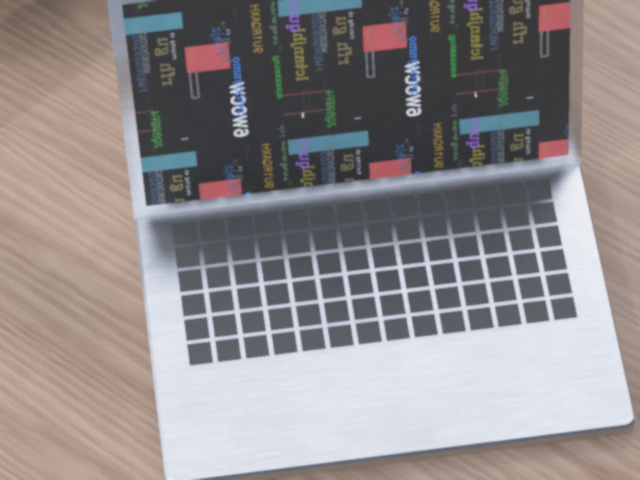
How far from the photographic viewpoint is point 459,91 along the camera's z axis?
6.236 feet

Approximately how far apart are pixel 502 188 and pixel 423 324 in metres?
0.12

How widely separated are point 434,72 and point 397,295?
0.15m

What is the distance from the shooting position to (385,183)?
6.388 feet

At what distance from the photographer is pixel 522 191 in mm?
1945

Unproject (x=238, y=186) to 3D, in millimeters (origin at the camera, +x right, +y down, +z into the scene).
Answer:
(-56, -37, 1931)

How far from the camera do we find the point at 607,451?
185.6cm

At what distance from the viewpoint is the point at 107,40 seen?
2.03 meters

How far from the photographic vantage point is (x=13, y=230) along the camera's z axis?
6.390ft

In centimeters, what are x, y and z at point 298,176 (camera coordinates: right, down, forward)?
(-1.5, -4.4, 193.2)

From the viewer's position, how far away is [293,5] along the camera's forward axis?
1835mm

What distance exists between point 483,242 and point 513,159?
66mm

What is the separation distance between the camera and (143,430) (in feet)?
6.12

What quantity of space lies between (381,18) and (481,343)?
22.8 cm
